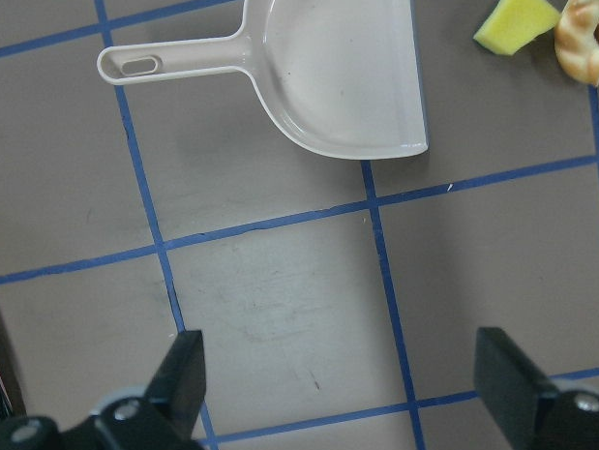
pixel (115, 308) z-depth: 20.5 inches.
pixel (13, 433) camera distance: 3.5 inches.
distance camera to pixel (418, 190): 18.9 inches.
